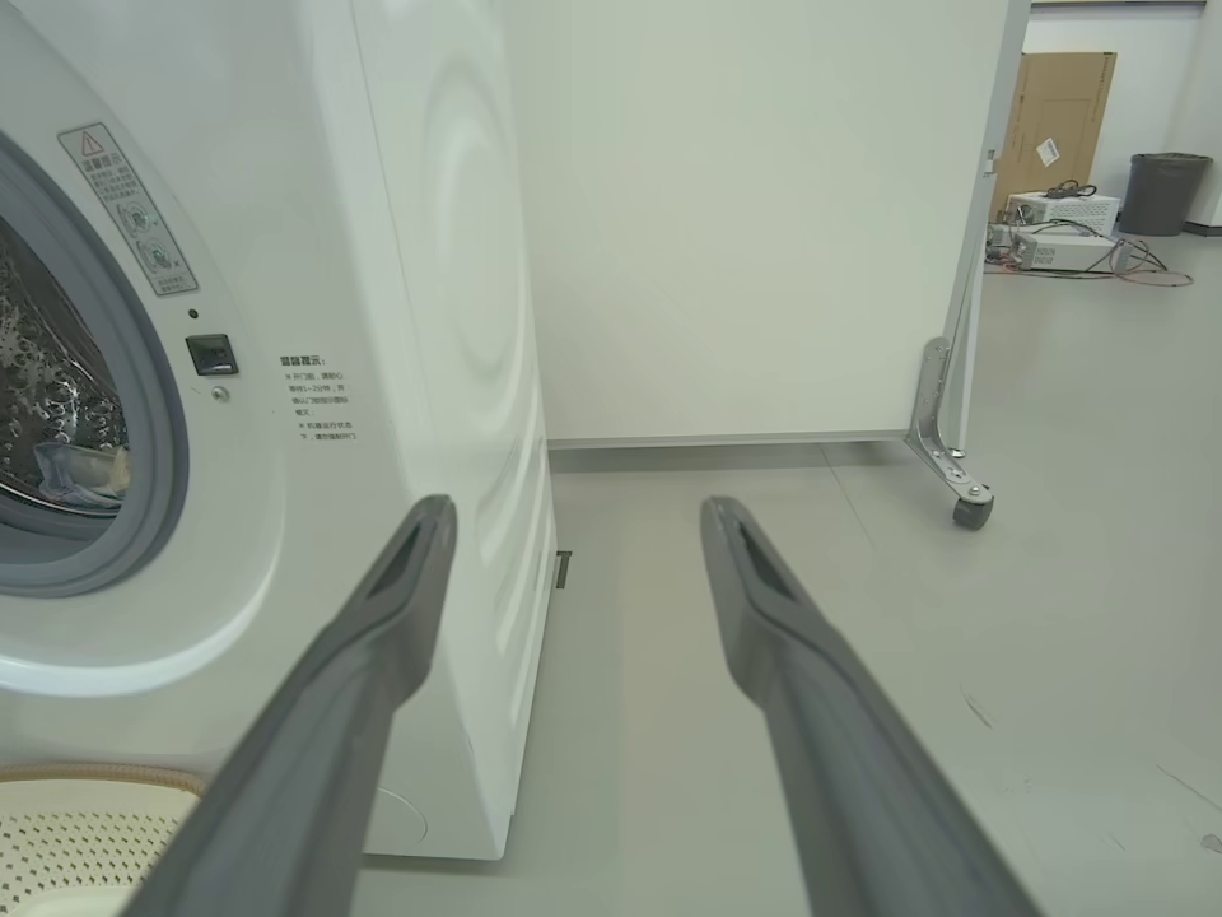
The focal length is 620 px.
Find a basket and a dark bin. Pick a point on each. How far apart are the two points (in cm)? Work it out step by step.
Basket: at (31, 842), depth ≈ 51.9 cm
Dark bin: at (1169, 173), depth ≈ 252.0 cm
Offset in the image plane ≈ 353.4 cm
Depth offset = 252.0 - 51.9 = 200.1 cm
Distance = √(offset in the image plane² + depth offset²) = √(353.4² + 200.1²) = 406.1 cm
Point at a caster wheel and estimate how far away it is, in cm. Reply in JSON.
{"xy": [970, 513], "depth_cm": 88.8}
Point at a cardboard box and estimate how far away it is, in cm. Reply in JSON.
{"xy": [1060, 93], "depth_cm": 263.9}
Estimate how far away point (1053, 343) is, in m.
1.553
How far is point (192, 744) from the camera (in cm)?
47.1
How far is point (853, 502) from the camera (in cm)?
100.5
